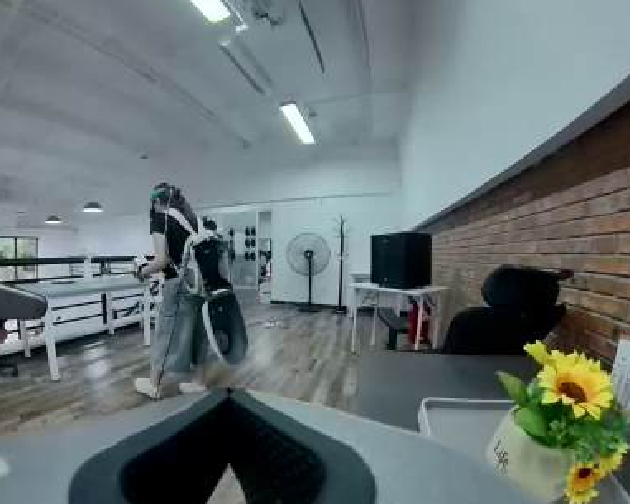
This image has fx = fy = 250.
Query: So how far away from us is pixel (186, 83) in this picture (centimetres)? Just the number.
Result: 259
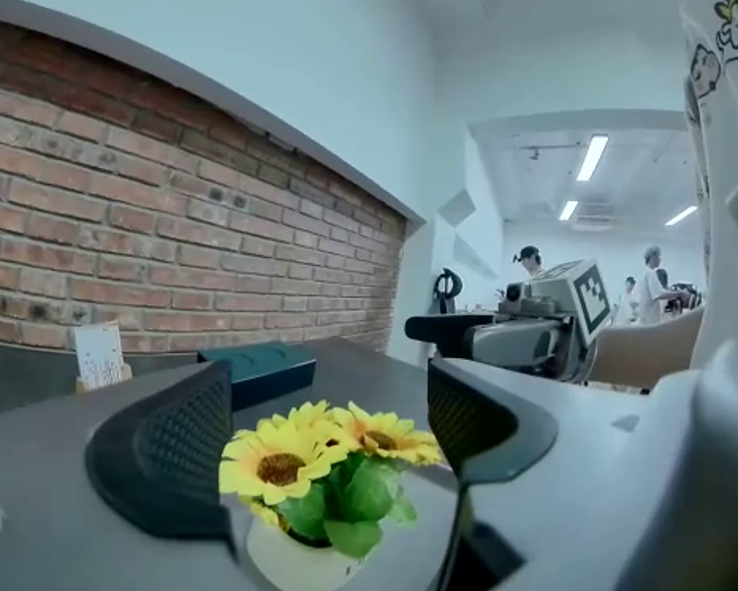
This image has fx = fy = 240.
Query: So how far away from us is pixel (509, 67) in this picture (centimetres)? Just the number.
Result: 108
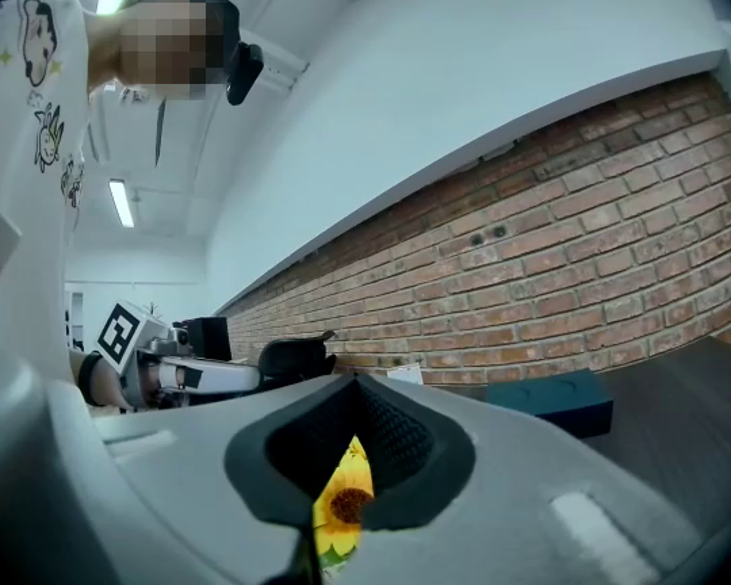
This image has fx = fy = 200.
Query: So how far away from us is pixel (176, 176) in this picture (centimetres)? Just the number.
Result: 175
